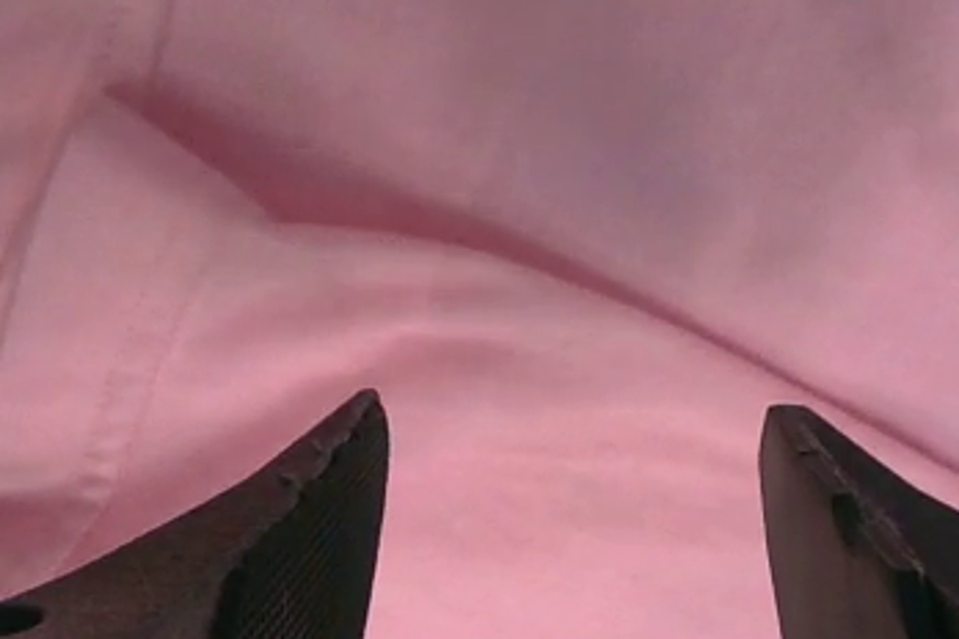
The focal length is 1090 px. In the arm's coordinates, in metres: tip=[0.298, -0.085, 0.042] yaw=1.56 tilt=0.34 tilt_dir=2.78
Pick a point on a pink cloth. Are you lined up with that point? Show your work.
Pink cloth: pixel (593, 39)
Where the gripper would land: (562, 311)
Offset right in the image ≈ 0.005 m
Offset up in the image ≈ 0.045 m
Image right, in the arm's axes = (cos(yaw), sin(yaw)) = (cos(1.56), sin(1.56)) = (0.011, 1.000)
Image up, in the arm's axes = (-sin(yaw), cos(yaw)) = (-1.000, 0.011)
Move = offset right · image right + offset up · image up = 0.005 · (0.011, 1.000) + 0.045 · (-1.000, 0.011) = (-0.045, 0.005) m
New position = tip + move = (0.298, -0.085) + (-0.045, 0.005) = (0.253, -0.080) m
Distance to move = √((-0.045)² + 0.005²) = 0.045 m
Lined up (within 0.02 m)? 0.045 ≥ 0.02, so no
